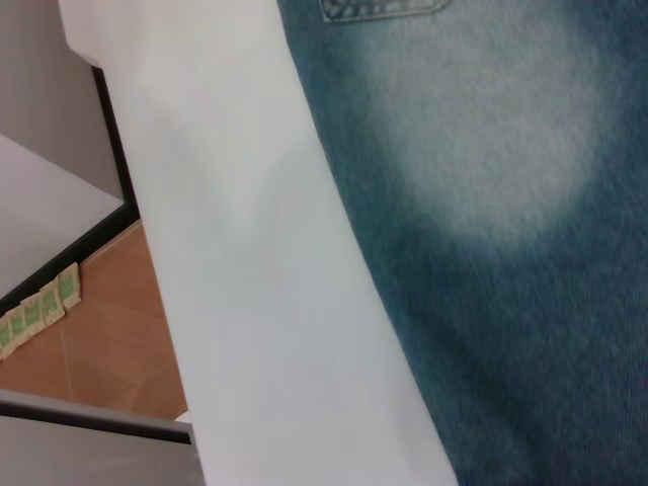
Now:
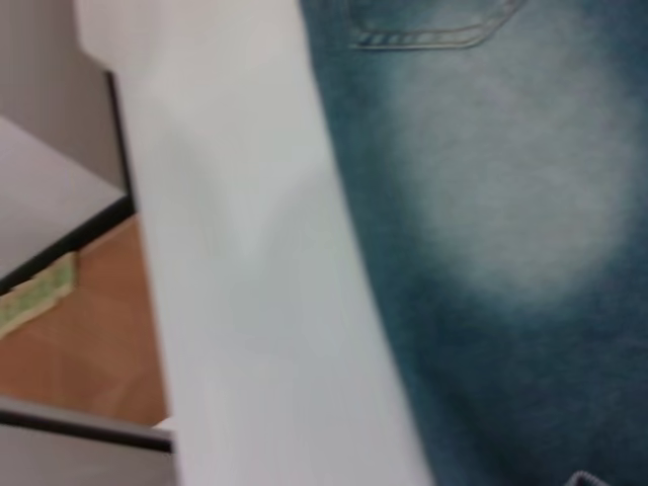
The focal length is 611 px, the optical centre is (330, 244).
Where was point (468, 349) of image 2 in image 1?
[454, 292]
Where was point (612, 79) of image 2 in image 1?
[570, 26]
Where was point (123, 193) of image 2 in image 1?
[121, 202]
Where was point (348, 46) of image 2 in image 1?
[321, 19]
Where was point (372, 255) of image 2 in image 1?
[358, 215]
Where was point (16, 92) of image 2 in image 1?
[6, 108]
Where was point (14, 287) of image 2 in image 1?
[22, 300]
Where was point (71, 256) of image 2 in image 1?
[76, 267]
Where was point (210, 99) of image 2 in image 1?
[194, 87]
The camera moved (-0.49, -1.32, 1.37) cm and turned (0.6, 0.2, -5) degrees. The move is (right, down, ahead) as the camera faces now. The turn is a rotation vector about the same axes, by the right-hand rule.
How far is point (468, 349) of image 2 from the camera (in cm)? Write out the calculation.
Match in image 1: (454, 292)
Lens distortion: small
Corrected for the turn = (454, 292) rotated by (-0.6, -0.2, 5) degrees = (447, 309)
Disparity in y = 309 − 349 = -40 px
Pixels from centre = 309 − 244 = 65 px
Depth = (focal length × move down − pixels from centre × move ahead) ÷ disparity = (611 × (-1.32) − 65 × 1.37) ÷ (-40) = (-806.52 − 89.05) ÷ (-40) = -895.57 ÷ (-40) = 22.4 cm
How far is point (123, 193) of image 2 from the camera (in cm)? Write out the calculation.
Match in image 1: (121, 202)
Lens distortion: small
Corrected for the turn = (121, 202) rotated by (-0.6, -0.2, 5) degrees = (123, 190)
Disparity in y = 190 − 193 = -3 px, too small to triangulate
Depth ≈ 148.9 cm
